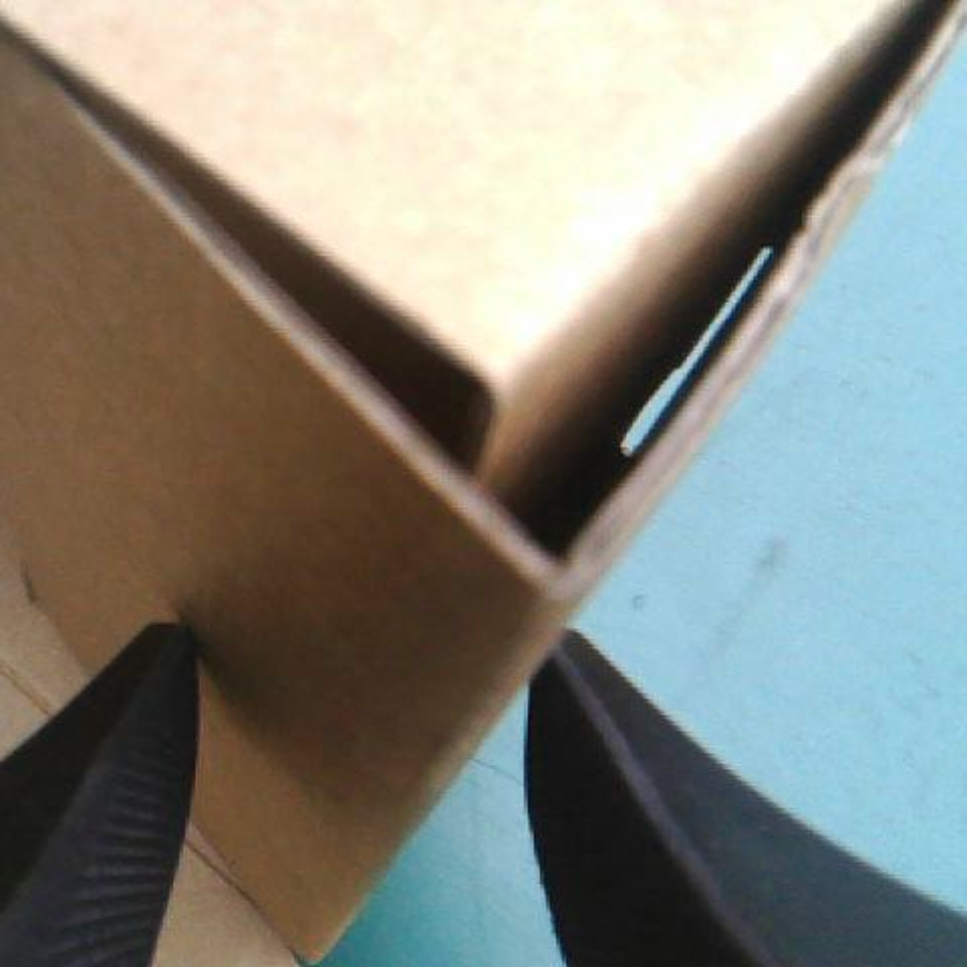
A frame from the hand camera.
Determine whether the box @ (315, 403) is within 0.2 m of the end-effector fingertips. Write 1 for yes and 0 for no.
1

